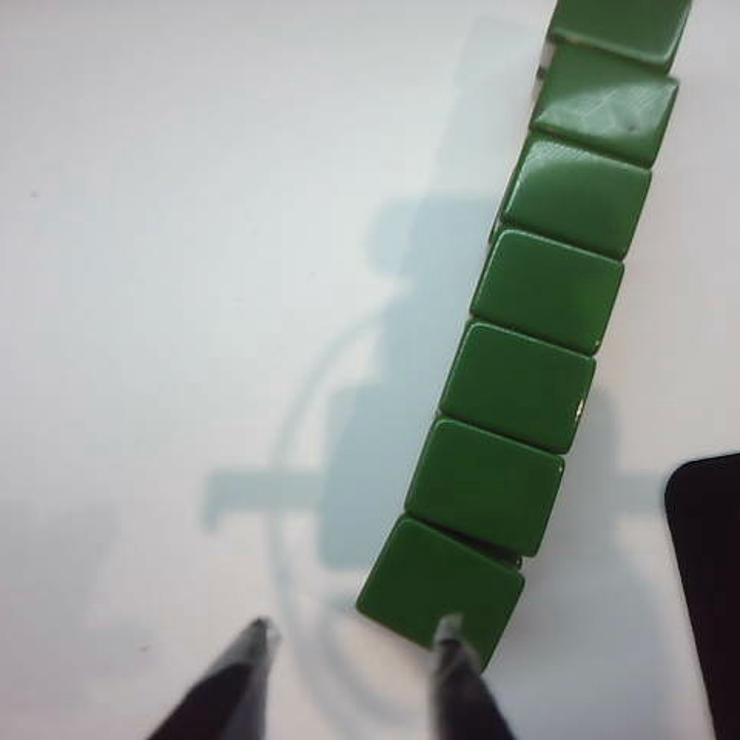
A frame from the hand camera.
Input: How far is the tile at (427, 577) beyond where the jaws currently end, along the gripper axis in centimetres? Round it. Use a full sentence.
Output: The forward distance from the fingertips along the gripper's pointing direction to the tile at (427, 577) is 9 centimeters.
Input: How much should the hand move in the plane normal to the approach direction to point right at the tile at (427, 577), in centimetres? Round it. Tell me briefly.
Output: Shift 1 centimeter to the right and 8 centimeters down.
